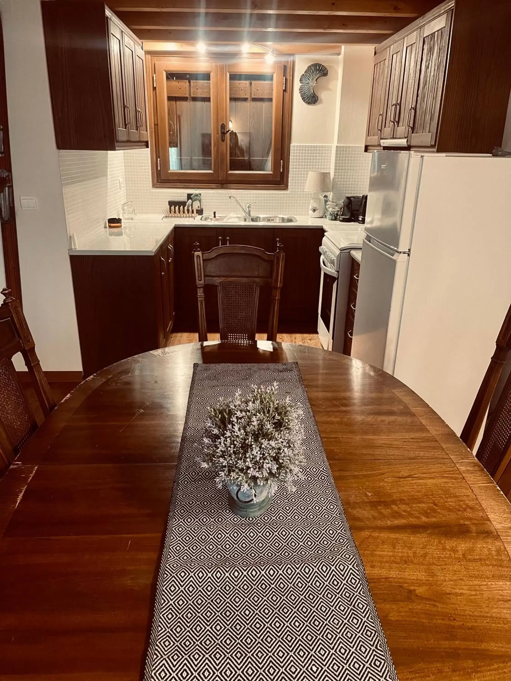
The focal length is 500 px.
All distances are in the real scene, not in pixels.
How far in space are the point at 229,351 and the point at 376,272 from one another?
1146mm

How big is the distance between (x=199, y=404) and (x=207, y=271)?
0.82m

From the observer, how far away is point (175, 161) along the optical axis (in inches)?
188

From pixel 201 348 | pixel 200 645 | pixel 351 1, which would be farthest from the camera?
pixel 351 1

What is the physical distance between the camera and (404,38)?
117 inches

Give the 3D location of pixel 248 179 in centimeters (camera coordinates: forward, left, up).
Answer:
(481, 7, 156)

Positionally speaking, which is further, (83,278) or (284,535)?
(83,278)

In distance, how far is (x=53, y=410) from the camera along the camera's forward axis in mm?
1493

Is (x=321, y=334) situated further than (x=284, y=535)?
Yes

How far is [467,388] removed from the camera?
8.45 feet

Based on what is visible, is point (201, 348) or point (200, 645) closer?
point (200, 645)

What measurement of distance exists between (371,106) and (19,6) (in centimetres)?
234

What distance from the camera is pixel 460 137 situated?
251 cm

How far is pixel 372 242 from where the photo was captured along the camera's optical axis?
2.76 meters

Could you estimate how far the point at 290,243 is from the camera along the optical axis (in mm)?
4328

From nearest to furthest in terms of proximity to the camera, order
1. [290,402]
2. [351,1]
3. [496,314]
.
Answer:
[290,402] < [496,314] < [351,1]

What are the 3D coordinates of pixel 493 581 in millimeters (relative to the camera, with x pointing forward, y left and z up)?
(900, -431, -436)

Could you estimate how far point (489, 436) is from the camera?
146 cm

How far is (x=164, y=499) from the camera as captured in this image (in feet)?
3.62

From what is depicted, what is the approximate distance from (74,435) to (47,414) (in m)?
0.27

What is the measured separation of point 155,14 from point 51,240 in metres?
1.69

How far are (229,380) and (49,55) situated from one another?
2.44 m

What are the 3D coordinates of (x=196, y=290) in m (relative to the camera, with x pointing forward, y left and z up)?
(4.48, 0.54, 0.45)
